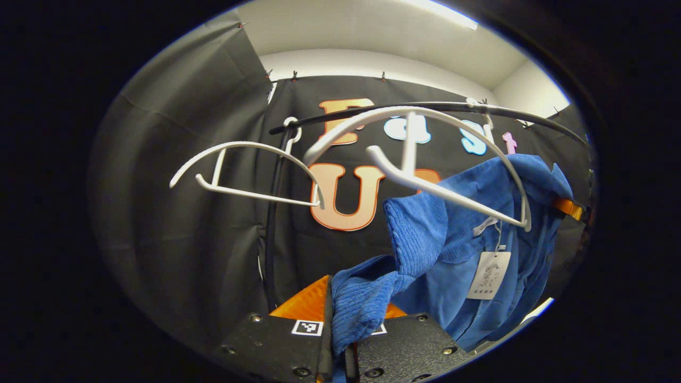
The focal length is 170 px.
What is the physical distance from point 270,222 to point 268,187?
0.490m

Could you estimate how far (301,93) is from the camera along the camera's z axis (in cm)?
79.3

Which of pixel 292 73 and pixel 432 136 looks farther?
pixel 292 73

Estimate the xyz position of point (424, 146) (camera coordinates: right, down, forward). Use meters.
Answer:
(0.390, -0.248, 0.682)

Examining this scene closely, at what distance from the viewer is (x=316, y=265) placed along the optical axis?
702 millimetres

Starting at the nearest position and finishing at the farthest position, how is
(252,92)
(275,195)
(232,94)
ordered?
(275,195)
(232,94)
(252,92)

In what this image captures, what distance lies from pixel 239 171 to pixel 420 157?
0.784m

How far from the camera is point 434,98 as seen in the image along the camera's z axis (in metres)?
0.723

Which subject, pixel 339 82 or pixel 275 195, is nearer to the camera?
pixel 275 195

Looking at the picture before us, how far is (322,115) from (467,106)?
0.807 feet

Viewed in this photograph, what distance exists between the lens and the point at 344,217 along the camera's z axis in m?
0.685

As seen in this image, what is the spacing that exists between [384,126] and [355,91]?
0.305m

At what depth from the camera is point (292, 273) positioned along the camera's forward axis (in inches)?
28.80

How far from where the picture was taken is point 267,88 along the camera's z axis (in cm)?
75.8

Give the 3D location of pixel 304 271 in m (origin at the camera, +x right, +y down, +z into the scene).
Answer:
(-0.163, 0.405, 0.708)

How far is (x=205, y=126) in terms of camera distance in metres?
0.395

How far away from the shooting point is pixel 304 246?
28.17 inches

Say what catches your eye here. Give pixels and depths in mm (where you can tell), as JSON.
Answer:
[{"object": "paper tag", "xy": [488, 274]}, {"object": "white hanger", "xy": [425, 154]}, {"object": "blue corduroy garment", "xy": [452, 250]}, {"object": "black rail", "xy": [431, 105], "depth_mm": 196}, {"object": "black upright pole", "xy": [271, 213], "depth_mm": 293}]
